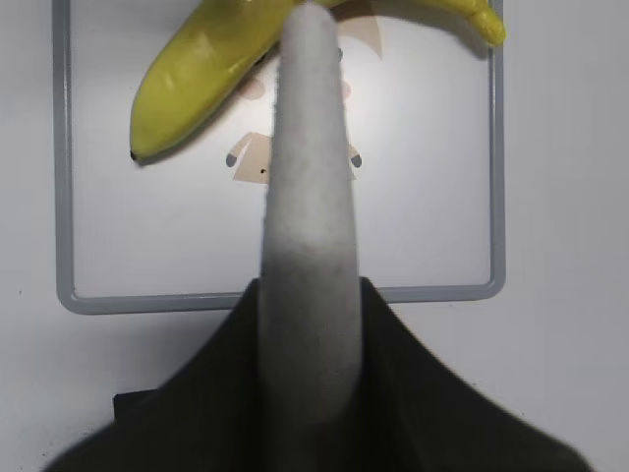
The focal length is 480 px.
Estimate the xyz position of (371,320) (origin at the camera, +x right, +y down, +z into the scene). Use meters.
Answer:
(0.011, 0.020, 0.096)

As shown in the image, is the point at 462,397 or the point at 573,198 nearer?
the point at 462,397

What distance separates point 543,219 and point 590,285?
0.146 ft

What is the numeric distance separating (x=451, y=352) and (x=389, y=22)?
174mm

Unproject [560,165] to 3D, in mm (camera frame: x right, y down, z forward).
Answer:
(130, -28, 258)

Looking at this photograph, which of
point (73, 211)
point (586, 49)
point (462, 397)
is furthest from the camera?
point (586, 49)

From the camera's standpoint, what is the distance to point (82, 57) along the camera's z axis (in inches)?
9.13

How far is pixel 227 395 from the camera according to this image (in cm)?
7.2

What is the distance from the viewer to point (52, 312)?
0.24 meters

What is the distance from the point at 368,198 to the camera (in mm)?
245

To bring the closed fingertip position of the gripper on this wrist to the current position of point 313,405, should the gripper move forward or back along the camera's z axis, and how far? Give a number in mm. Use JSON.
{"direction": "back", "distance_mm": 44}

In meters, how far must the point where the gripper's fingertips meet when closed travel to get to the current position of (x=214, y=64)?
0.13

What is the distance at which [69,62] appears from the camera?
232 mm

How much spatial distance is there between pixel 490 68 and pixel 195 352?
21.0cm

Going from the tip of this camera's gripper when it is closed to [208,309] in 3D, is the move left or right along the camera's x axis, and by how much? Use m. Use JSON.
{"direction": "left", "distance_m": 0.053}

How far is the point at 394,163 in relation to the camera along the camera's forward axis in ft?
0.81

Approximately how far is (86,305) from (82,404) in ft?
0.17

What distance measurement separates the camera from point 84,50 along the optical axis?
232 millimetres

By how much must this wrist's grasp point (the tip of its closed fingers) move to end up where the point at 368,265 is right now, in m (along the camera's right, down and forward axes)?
(0.027, -0.001, 0.125)

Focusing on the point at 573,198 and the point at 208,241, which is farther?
the point at 573,198

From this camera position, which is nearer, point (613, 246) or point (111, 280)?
point (111, 280)

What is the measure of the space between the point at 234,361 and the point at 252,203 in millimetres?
162

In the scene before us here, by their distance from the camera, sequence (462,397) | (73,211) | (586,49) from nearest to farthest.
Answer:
1. (462,397)
2. (73,211)
3. (586,49)

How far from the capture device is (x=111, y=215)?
0.767ft

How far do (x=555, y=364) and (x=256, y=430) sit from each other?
22.9cm

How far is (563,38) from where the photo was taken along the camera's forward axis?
0.840 feet

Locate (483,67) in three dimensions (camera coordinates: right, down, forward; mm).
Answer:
(86, -77, 249)
